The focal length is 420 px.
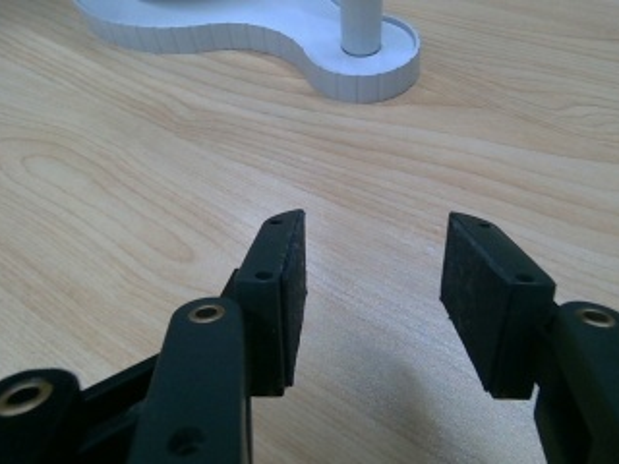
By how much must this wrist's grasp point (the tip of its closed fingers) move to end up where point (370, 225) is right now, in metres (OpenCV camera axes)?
(0.006, -0.009, 0.047)

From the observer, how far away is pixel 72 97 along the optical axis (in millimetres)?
223

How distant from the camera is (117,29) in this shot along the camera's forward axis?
24.2 cm

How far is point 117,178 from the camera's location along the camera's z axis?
18.5 centimetres

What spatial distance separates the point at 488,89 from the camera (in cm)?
20.1

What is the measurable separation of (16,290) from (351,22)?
0.17 m

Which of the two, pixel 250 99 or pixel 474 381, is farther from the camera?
pixel 250 99

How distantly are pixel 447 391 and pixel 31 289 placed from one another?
145 millimetres

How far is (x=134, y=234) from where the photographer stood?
0.17m

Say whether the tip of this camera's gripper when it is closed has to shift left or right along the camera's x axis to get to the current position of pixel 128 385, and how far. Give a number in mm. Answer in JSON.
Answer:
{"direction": "left", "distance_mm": 46}

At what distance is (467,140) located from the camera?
182 mm

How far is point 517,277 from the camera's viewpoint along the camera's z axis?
0.07m

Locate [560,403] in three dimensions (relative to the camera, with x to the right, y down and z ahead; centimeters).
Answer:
(3.9, 2.7, 6.3)

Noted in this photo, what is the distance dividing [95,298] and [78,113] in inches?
4.40

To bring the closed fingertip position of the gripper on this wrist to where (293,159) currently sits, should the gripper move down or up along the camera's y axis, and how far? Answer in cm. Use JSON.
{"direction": "up", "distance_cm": 3.8}

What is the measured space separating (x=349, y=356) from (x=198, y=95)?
153mm

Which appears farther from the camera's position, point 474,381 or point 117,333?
point 117,333

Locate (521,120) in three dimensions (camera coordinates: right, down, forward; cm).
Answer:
(9.8, -5.1, 18.6)

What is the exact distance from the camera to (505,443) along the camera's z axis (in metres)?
0.11

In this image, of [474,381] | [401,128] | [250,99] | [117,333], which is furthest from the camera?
[250,99]

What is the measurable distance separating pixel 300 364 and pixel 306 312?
18 mm

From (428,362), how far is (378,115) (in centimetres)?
11.8

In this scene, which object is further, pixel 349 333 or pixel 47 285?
pixel 47 285

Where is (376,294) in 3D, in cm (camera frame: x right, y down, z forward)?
(2.3, 2.1, 14.1)

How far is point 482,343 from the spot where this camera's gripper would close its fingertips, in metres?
0.04

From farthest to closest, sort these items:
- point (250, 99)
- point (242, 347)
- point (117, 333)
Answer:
point (250, 99)
point (117, 333)
point (242, 347)

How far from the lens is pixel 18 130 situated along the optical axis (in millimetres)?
210
